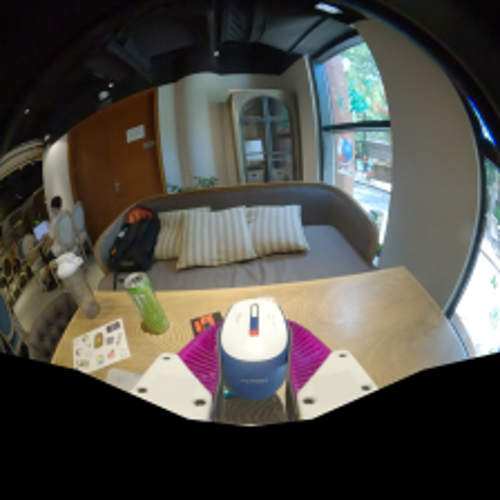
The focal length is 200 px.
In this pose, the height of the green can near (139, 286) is 6 inches.
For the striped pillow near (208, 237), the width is 15 inches.
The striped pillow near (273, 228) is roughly 12 inches across.
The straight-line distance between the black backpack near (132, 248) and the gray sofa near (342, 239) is 54 inches.
